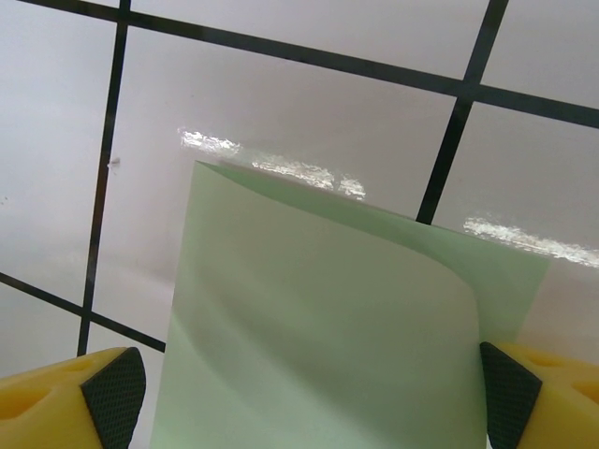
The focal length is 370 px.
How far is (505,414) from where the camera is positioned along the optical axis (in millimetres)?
79

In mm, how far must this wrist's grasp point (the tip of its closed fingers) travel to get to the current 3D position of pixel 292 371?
21

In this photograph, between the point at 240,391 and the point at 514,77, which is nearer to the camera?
the point at 514,77

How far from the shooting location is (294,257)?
107 millimetres

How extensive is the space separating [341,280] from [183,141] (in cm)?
6.2

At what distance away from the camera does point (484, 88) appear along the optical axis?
0.09 metres

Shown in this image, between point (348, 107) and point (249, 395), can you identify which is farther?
point (249, 395)

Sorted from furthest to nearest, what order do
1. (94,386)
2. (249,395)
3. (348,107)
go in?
(249,395), (348,107), (94,386)

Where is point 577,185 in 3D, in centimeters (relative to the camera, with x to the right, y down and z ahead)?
(6.5, -1.0, 8.6)

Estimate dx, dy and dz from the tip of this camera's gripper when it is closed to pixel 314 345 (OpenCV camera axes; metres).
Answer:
(0.003, 0.000, 0.015)

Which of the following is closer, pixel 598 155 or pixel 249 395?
pixel 598 155

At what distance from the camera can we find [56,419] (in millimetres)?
63

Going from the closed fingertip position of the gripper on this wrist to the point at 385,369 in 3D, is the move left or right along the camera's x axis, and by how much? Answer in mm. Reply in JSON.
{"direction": "right", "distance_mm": 22}

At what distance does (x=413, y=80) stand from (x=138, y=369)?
3.91 inches

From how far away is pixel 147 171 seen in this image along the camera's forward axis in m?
0.12

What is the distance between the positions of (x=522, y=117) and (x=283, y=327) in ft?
0.27

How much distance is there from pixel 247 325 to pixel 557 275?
8.5 centimetres

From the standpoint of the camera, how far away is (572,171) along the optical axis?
85 mm

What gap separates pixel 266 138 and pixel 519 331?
0.08 m

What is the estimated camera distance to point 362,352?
105 mm

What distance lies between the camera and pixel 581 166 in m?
0.09

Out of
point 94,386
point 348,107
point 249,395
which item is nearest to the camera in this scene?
point 94,386

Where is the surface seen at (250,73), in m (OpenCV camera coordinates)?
(-0.013, -0.043, 0.102)

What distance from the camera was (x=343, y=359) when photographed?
4.20 inches

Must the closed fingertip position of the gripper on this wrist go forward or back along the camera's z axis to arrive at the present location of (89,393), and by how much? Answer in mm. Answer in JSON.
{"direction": "back", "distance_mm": 21}

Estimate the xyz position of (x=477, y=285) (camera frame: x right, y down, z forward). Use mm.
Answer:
(46, 15, 95)

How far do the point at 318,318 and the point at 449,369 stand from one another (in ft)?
0.12
